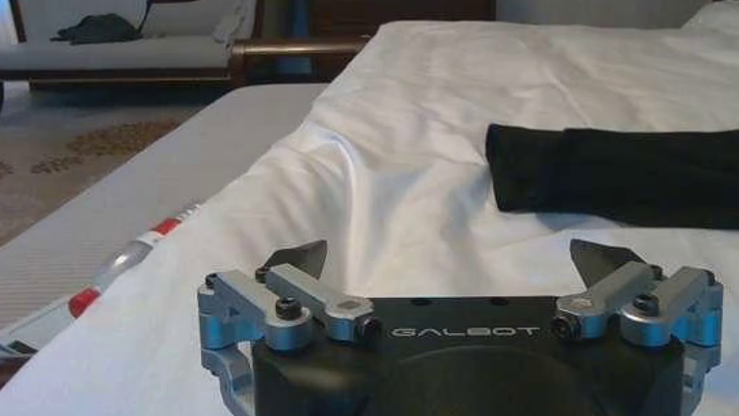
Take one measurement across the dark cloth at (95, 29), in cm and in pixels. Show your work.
True size ≈ 47.2 cm
Opposite edges: (58, 31), (133, 27)
Size in pixels = √((133 - 58)² + (31 - 27)²) = 75 px
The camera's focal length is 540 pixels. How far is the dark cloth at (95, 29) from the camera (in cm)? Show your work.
Distance from the camera = focal length × true size / size in pixels = 540 × 47.2 / 75 = 339.8 cm
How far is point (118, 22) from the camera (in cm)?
348.3
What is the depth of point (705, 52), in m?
1.157
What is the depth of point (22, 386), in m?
0.267
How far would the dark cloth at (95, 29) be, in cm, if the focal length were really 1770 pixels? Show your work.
Distance from the camera = focal length × true size / size in pixels = 1770 × 47.2 / 75 = 1113.9 cm
